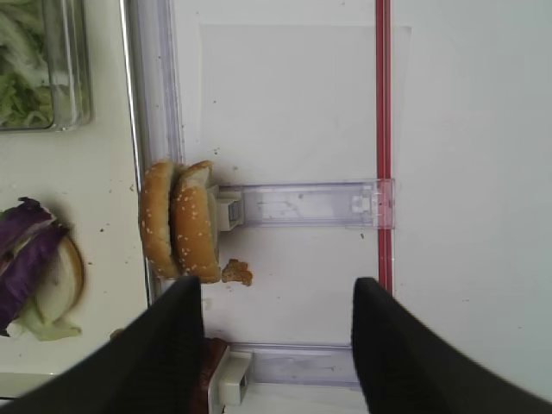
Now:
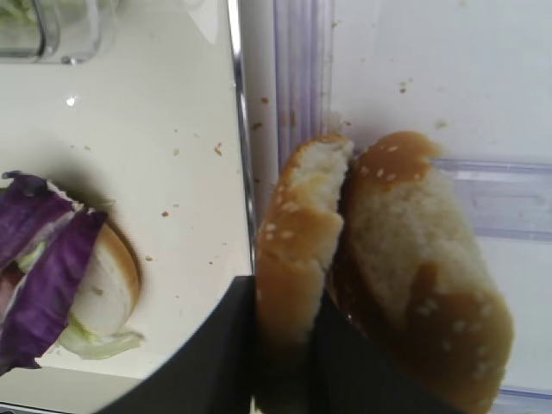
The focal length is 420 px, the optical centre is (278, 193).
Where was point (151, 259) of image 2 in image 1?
[91, 263]
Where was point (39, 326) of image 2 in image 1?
[18, 289]
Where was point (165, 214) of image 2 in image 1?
[101, 230]
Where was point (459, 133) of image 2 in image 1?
[244, 172]
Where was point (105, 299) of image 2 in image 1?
[59, 287]
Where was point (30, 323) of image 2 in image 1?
[13, 286]
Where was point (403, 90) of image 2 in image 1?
[216, 153]
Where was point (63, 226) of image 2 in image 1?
[43, 227]
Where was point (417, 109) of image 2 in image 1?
[223, 161]
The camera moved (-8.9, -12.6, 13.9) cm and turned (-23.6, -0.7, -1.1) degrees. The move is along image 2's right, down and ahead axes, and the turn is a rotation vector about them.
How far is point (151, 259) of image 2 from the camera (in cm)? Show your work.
Same point in image 1: (91, 263)
Lens distortion: small
Without the rotation = (91, 263) rotated by (23.6, 0.7, 1.1) degrees = (94, 84)
Parallax in y = 84 - 259 = -175 px
Pixels from centre = 84 - 193 = -109 px
Depth = (focal length × move down - pixels from centre × move ahead) / parallax = (420 × (-12.6) - (-109) × 13.9) / (-175) = (-5292 - (-1515.1)) / (-175) = -3776.9 / (-175) = 21.6 cm
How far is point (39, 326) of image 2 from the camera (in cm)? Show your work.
Same point in image 1: (18, 289)
Lens distortion: small
Without the rotation = (18, 289) rotated by (23.6, 0.7, 1.1) degrees = (26, 108)
Parallax in y = 108 - 326 = -218 px
Pixels from centre = 108 - 193 = -85 px
Depth = (focal length × move down - pixels from centre × move ahead) / parallax = (420 × (-12.6) - (-85) × 13.9) / (-218) = (-5292 - (-1181.5)) / (-218) = -4110.5 / (-218) = 18.9 cm
